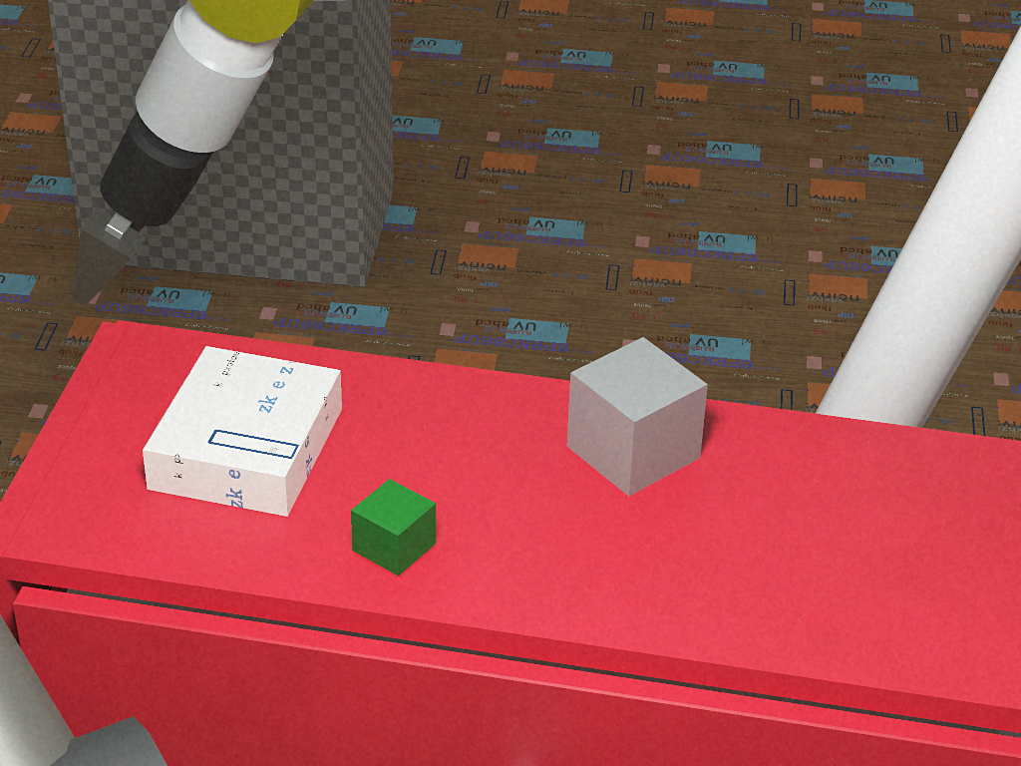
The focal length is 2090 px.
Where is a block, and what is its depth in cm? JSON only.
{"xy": [393, 527], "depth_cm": 96.0}
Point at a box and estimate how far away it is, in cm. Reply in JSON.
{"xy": [243, 431], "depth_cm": 101.3}
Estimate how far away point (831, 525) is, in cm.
101.0
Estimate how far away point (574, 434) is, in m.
1.041
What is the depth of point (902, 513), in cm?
101.8
